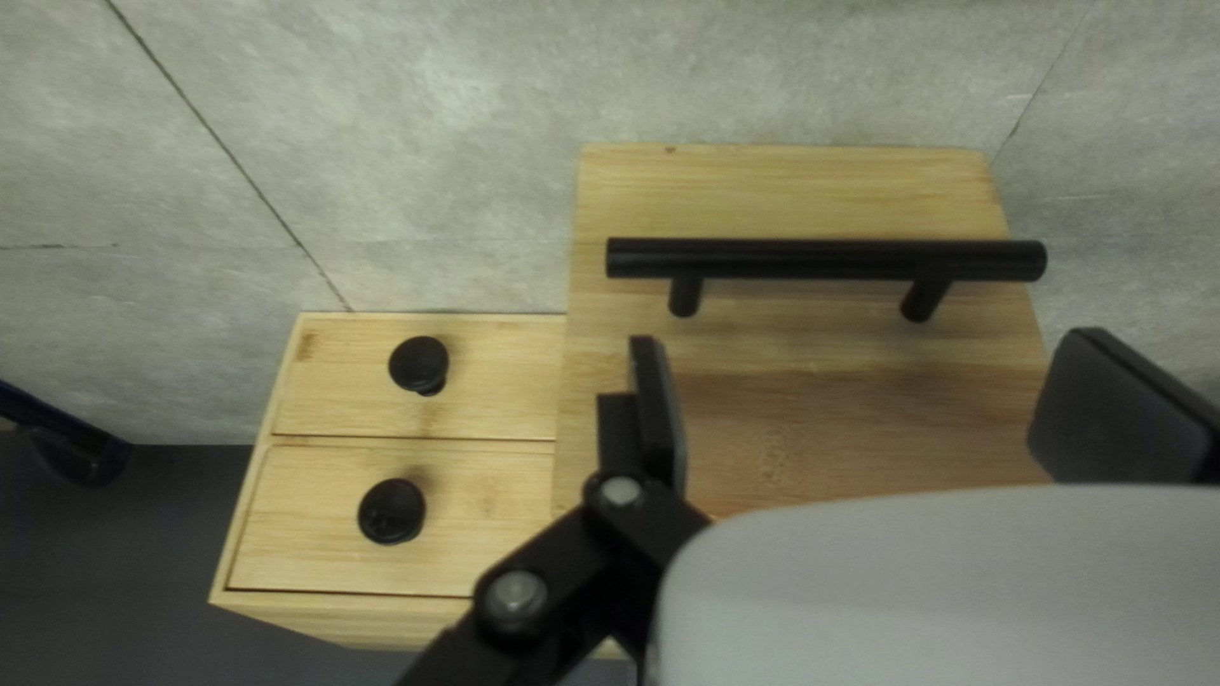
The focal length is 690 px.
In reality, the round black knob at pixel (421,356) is 3.0 centimetres wide.
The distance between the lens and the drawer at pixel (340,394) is 36.8 centimetres.
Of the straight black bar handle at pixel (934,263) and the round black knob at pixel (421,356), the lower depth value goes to the straight black bar handle.
